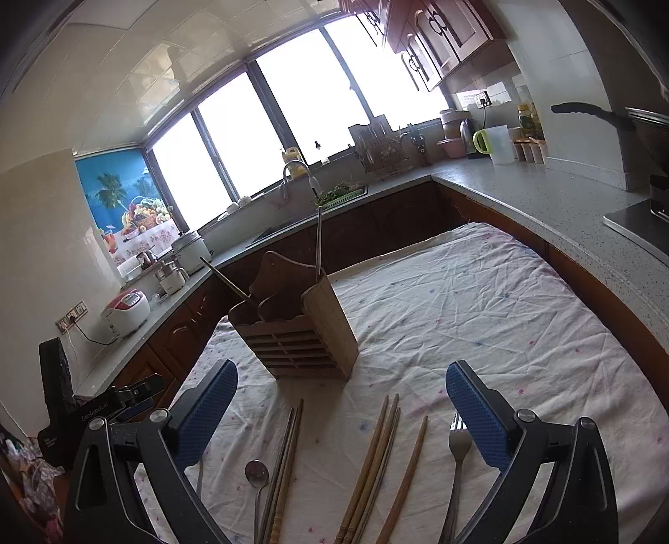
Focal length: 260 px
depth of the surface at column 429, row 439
0.216 metres
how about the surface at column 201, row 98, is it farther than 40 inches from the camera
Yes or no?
yes
